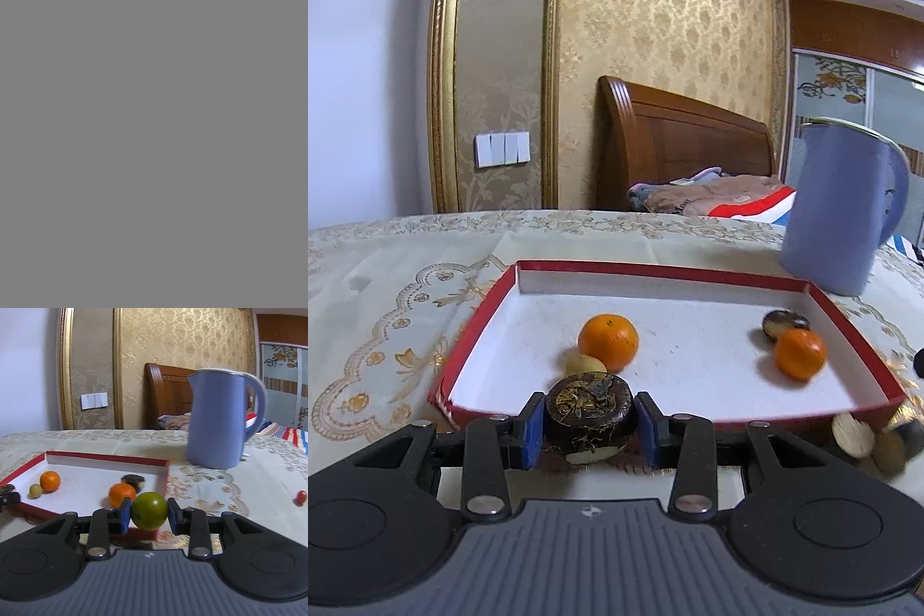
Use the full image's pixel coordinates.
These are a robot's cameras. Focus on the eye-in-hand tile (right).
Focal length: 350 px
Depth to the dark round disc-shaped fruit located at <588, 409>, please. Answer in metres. 0.130 metres from the camera.
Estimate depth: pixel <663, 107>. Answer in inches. Looks like 50.5 inches.
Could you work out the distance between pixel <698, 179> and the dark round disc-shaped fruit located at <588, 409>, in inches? About 59.4 inches.
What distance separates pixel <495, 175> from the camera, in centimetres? About 89.3 centimetres.
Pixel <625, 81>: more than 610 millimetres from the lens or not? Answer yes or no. yes
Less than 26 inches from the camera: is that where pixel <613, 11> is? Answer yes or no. no
